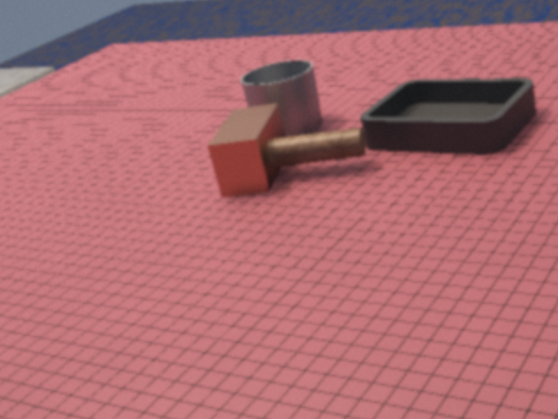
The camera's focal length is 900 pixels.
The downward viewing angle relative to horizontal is 24°.
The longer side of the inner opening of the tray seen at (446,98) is 9.4cm.
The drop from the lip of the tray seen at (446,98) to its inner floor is 1.8cm.
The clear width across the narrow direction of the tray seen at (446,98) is 7.1cm.
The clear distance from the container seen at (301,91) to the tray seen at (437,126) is 5.6cm.
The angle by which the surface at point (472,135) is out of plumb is 0°.
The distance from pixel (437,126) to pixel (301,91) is 12.6cm.
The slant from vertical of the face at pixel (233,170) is 0°.
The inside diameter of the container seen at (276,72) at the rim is 5.4cm.
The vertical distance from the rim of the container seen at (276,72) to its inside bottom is 4.4cm.
